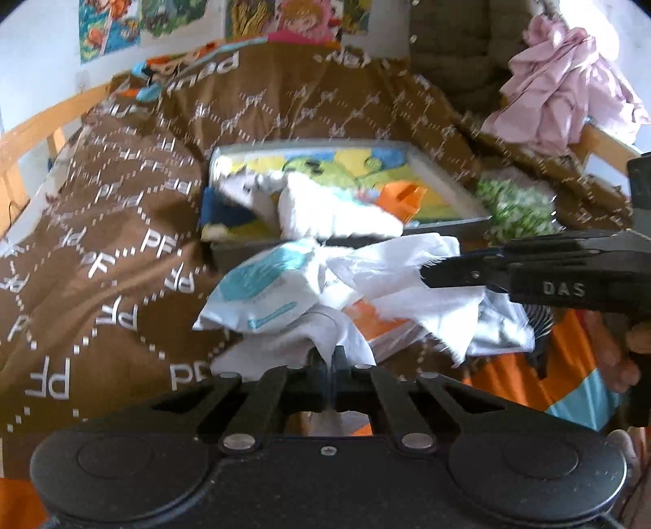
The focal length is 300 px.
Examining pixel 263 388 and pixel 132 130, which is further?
pixel 132 130

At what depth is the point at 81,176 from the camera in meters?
0.325

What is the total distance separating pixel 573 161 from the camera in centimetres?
45.7

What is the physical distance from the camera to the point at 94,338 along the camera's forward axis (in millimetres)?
159

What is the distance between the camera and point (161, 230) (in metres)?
0.270

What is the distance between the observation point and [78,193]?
0.296m

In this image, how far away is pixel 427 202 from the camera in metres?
0.446

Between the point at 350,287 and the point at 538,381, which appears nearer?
the point at 350,287

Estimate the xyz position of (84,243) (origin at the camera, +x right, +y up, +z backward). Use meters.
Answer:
(-0.223, 0.034, -0.209)

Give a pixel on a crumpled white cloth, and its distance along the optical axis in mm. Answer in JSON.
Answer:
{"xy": [391, 277], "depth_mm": 193}

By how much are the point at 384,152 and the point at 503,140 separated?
0.294 meters

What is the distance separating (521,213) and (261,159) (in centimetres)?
41.9

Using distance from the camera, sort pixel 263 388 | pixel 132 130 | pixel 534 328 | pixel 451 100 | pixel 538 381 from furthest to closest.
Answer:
1. pixel 451 100
2. pixel 132 130
3. pixel 534 328
4. pixel 538 381
5. pixel 263 388

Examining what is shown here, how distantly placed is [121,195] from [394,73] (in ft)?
2.273

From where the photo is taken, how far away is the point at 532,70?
1.615ft

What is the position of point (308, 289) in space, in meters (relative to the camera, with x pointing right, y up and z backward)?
(-0.011, -0.005, -0.163)

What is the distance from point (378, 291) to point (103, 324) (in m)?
0.194

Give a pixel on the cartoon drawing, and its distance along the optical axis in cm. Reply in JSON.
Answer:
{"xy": [388, 171], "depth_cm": 50.8}

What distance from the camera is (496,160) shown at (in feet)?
1.748
